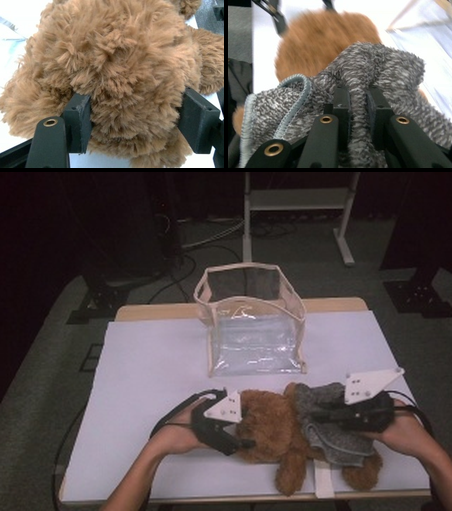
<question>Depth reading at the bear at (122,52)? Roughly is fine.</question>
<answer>8 cm</answer>
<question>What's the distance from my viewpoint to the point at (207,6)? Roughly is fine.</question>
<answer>125 cm</answer>
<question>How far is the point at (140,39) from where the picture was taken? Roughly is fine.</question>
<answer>8 cm</answer>
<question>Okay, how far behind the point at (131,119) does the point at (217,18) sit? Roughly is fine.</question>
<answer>108 cm</answer>
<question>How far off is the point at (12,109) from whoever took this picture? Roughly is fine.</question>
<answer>9 cm</answer>
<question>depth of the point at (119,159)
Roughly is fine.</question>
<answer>16 cm</answer>
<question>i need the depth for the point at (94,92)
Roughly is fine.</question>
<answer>8 cm</answer>
